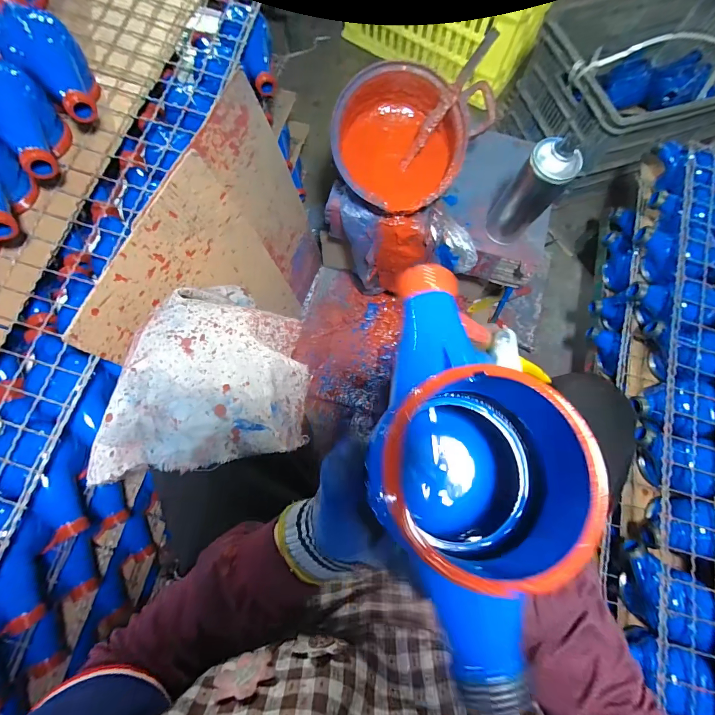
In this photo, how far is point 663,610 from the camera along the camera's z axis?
16.62 inches

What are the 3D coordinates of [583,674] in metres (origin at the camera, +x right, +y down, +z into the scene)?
(0.168, 0.236, 0.258)

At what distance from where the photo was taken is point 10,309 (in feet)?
1.387

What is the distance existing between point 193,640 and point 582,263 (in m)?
1.041

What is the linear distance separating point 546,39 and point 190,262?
2.970 feet

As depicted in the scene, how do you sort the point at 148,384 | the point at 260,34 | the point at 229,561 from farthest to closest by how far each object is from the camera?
the point at 260,34, the point at 148,384, the point at 229,561

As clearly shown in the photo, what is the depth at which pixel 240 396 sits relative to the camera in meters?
0.384

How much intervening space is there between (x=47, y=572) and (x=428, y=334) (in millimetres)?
563

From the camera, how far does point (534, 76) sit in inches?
32.46

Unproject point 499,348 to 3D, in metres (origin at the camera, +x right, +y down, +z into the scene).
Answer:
(0.109, -0.007, 0.266)

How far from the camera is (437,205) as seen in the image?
591 millimetres

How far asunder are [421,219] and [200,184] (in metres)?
0.338

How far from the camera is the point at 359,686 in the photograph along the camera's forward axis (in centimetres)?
22.4

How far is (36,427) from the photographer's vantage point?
40.6 centimetres

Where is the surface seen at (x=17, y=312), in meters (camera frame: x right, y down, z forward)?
(-0.416, -0.056, 0.424)

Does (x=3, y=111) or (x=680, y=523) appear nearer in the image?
(x=3, y=111)

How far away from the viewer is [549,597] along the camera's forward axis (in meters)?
0.269

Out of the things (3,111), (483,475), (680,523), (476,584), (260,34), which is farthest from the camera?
(260,34)

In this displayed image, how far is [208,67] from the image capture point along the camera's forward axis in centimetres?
53.6

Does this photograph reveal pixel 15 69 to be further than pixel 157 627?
Yes

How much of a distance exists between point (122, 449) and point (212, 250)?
0.285 meters

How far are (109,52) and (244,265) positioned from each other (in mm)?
359

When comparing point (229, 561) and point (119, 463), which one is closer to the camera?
point (229, 561)
